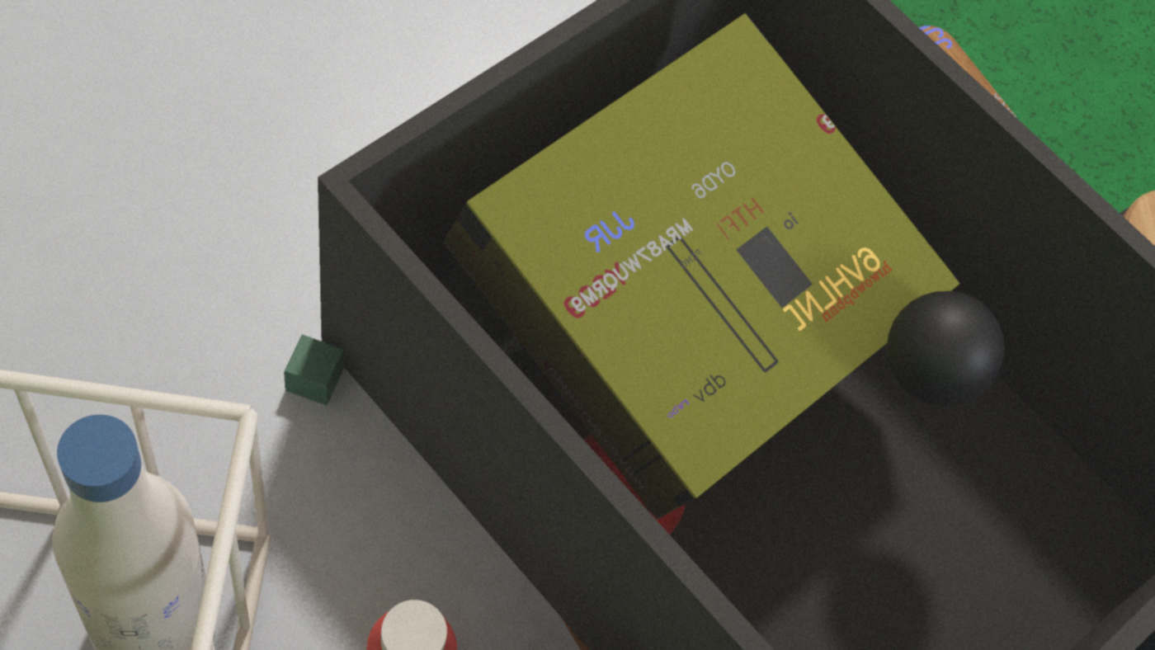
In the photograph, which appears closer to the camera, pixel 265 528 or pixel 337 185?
pixel 337 185

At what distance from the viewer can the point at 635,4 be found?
879mm

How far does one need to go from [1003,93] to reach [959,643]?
106.1 cm

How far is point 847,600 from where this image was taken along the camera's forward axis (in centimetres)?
91.5

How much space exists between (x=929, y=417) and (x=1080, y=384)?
8.6cm

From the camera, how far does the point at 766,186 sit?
2.818ft

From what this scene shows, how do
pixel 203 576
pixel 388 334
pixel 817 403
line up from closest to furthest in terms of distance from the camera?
pixel 203 576 → pixel 388 334 → pixel 817 403

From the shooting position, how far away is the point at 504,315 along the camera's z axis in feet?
2.819

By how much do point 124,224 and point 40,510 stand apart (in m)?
0.177

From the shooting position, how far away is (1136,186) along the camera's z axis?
1.816 metres

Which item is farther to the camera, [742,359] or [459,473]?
[459,473]

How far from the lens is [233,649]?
85.9 cm

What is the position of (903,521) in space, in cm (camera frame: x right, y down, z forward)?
(17.8, 10.8, 94.0)

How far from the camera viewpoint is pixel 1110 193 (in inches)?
71.17

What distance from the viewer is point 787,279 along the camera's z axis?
84.8cm

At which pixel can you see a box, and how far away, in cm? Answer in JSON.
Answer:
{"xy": [696, 263], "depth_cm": 83.7}

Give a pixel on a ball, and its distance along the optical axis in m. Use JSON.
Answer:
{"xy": [945, 348], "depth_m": 0.809}

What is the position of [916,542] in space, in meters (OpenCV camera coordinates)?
(0.185, 0.118, 0.935)

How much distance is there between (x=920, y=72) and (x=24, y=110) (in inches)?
20.03
